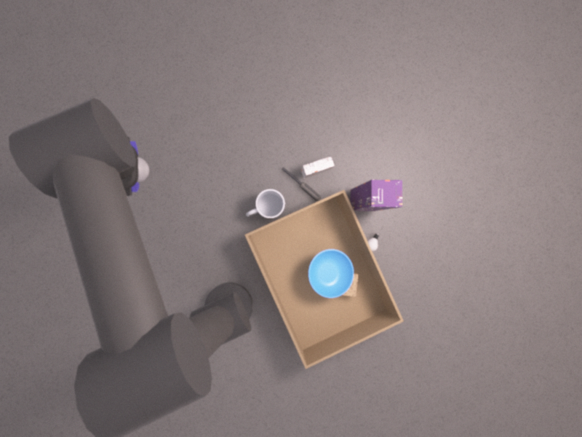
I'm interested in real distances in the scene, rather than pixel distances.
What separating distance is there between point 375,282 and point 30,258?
40.70 inches

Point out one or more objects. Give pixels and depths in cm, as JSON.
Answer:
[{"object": "mug", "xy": [268, 204], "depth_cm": 103.4}, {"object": "box", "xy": [317, 167], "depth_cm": 97.6}, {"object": "bowl", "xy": [331, 273], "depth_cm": 99.7}]

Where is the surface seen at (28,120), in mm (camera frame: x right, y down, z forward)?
(-781, -292, 1001)

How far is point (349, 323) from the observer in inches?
40.98

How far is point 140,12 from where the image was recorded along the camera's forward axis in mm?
1028

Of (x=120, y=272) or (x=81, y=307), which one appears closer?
(x=120, y=272)

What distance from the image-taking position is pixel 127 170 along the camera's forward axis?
0.620 meters

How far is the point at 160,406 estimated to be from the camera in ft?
1.238

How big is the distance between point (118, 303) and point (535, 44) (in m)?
1.396

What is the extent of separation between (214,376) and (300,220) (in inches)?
21.23

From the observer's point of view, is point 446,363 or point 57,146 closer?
point 57,146

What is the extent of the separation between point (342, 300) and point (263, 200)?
1.288ft

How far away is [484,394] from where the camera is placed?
1064mm

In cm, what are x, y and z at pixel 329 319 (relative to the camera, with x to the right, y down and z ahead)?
(12.0, 31.1, 103.8)

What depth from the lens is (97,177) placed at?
1.487 feet

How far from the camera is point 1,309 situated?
3.229ft

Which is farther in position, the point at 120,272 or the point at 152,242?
the point at 152,242

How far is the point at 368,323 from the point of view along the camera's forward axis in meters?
1.010
